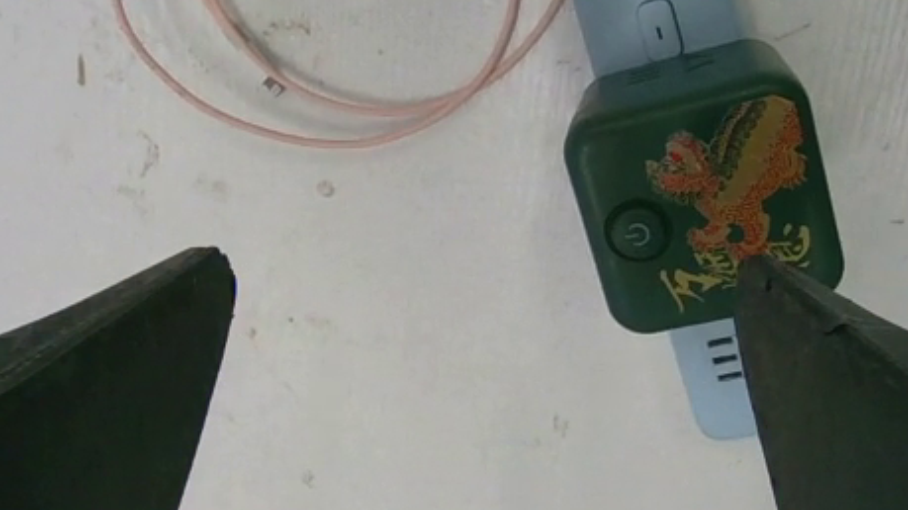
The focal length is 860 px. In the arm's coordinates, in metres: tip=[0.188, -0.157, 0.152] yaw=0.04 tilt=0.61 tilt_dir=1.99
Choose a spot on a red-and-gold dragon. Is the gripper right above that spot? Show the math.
Red-and-gold dragon: at (721, 174)
Going straight down, the gripper lands at: (554, 164)
Error right in the picture ≈ 0.039 m
Error up in the picture ≈ 0.001 m
Picture right, in the arm's axes = (cos(yaw), sin(yaw)) = (cos(0.04), sin(0.04)) = (0.999, 0.040)
Picture up, in the arm's axes = (-sin(yaw), cos(yaw)) = (-0.040, 0.999)
Move = error right · picture right + error up · picture up = 0.039 · (0.999, 0.040) + 0.001 · (-0.040, 0.999) = (0.039, 0.003) m
Goal = tip + move = (0.188, -0.157) + (0.039, 0.003) = (0.227, -0.154) m
Distance to move = √(0.039² + 0.003²) = 0.039 m
Lined up (within 0.02 m)? 0.039 ≥ 0.02, so no
